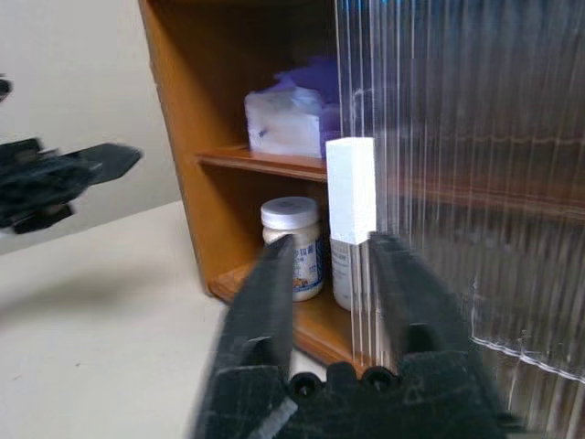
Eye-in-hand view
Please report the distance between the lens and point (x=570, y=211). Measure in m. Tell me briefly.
Point (x=570, y=211) is at a depth of 0.143 m.
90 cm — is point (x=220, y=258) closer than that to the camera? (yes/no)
yes
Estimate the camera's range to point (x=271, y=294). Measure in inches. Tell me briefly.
Relative to the camera, point (x=271, y=294) sits at a depth of 3.4 in.
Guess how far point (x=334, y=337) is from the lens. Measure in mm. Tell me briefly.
Along the camera's viewing axis, point (x=334, y=337) is 272 mm out.
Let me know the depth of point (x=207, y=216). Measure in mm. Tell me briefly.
The range from the camera to point (x=207, y=216) is 376 mm.
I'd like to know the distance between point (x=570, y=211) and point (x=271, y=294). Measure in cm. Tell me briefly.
Taking depth into account, point (x=570, y=211) and point (x=271, y=294) are 13.3 cm apart.
